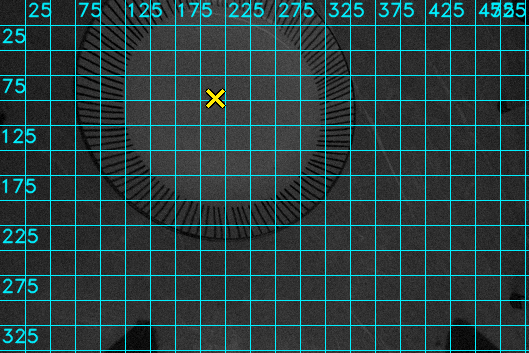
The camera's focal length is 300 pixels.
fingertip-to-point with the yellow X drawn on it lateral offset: 0.080 m left
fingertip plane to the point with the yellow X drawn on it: 0.204 m
